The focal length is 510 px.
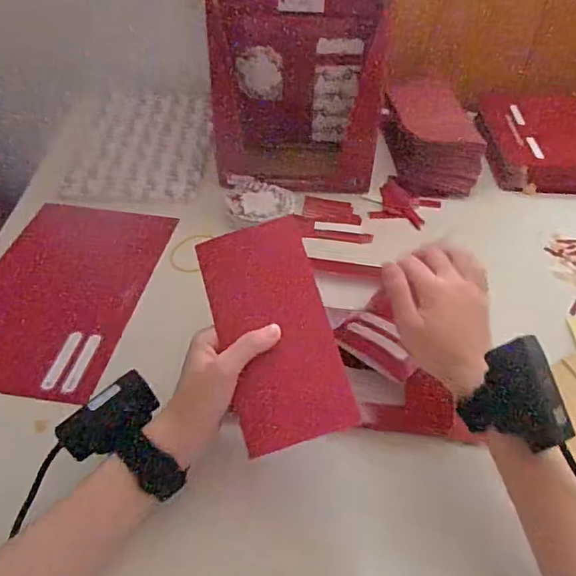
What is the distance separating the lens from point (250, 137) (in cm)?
67.0

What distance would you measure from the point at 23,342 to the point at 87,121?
0.398m

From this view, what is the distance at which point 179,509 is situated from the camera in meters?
0.391

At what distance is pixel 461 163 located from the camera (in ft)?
2.278

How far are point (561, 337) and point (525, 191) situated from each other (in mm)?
258

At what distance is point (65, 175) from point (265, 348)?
0.452 metres

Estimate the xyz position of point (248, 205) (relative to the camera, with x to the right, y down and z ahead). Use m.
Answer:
(-0.046, -0.101, 0.623)

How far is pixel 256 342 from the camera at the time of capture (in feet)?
1.262

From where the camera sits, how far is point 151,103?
82.7 cm

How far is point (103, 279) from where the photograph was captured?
0.576 metres

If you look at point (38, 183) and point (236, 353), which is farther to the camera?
point (38, 183)

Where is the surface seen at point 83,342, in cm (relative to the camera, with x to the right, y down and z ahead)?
(-19.8, 5.2, 51.6)

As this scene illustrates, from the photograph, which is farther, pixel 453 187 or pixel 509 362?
pixel 453 187

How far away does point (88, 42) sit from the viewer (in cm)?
78.8

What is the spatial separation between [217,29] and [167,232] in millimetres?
248

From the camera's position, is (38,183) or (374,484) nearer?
(374,484)

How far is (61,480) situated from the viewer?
0.376 metres

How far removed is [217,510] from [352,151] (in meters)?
0.467

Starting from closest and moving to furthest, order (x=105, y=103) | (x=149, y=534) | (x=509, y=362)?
(x=509, y=362) → (x=149, y=534) → (x=105, y=103)

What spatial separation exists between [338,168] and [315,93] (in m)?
0.100

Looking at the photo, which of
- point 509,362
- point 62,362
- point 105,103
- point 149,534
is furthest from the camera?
point 105,103

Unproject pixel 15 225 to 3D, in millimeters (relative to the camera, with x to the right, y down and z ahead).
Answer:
(-318, -75, 623)

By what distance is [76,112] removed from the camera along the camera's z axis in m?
0.798
